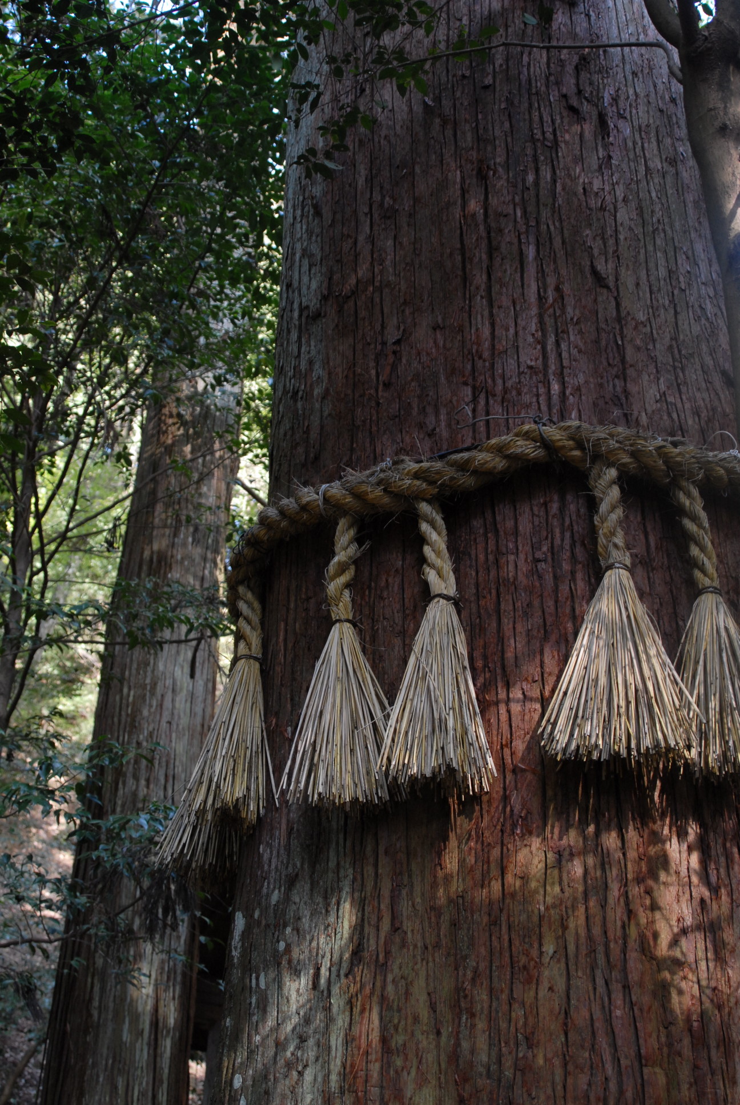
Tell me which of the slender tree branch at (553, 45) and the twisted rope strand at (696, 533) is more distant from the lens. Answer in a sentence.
My answer is the slender tree branch.
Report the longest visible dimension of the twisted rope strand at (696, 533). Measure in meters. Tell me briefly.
Somewhere around 0.23 m.
